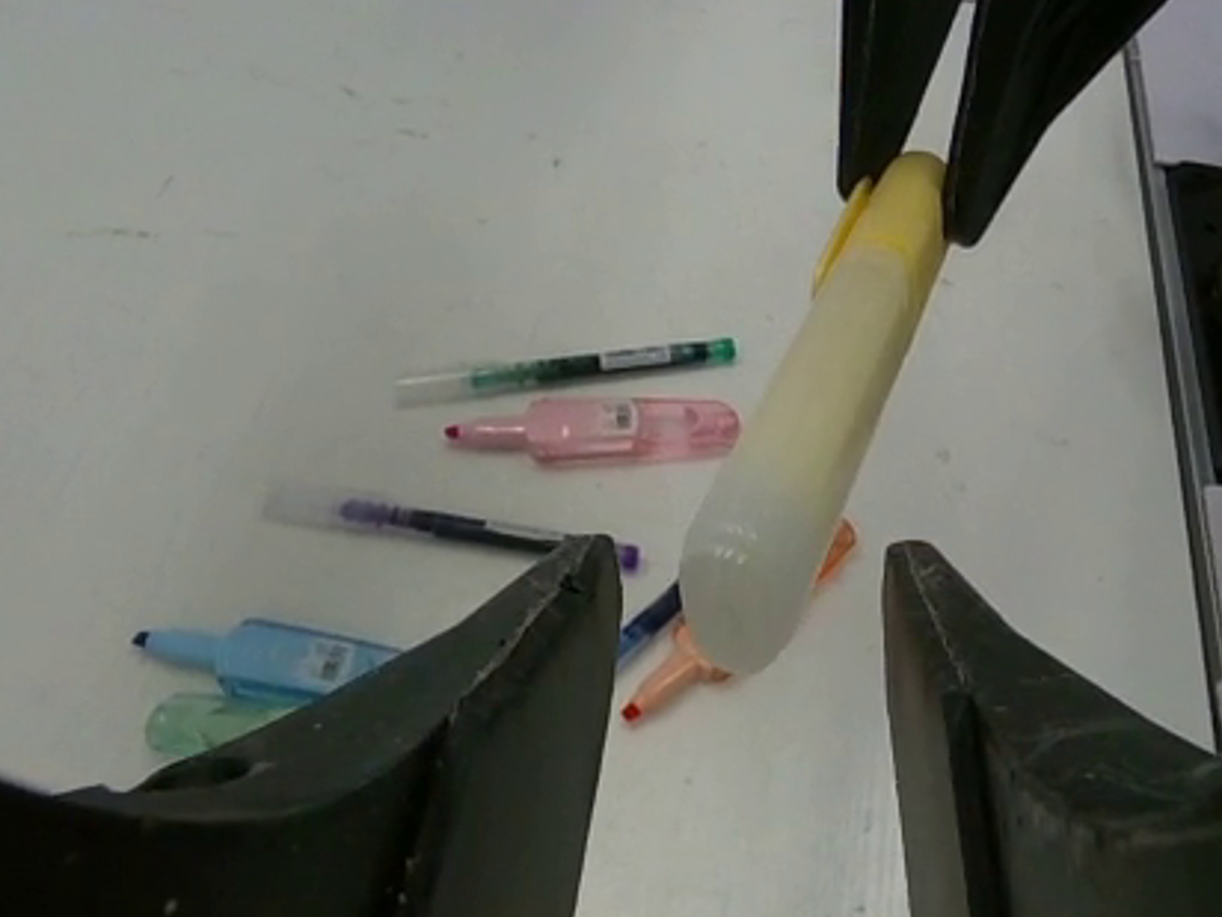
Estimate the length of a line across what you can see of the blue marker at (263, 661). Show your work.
Real size ≈ 2.7 cm
Opposite edges: (260, 700), (267, 620)
Apparent size = sqrt((267 - 260)^2 + (700 - 620)^2) = 80 px
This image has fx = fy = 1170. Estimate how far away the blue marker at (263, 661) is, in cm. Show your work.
Depth = focal length * real size / apparent size = 1170 * 2.7 / 80 = 39.5 cm
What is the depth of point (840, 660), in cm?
43.8
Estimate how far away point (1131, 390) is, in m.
0.536
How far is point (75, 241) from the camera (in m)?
0.493
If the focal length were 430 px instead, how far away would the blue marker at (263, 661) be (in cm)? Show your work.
Depth = focal length * real size / apparent size = 430 * 2.7 / 80 = 14.5 cm
